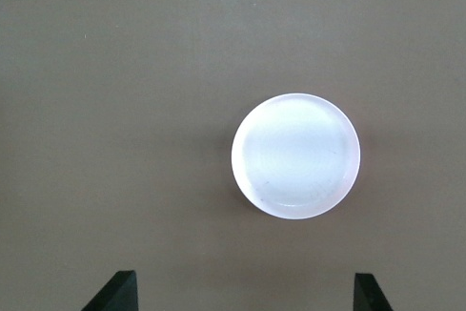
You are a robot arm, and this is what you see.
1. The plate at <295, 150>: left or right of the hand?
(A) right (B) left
A
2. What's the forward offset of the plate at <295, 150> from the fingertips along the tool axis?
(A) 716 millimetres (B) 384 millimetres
B
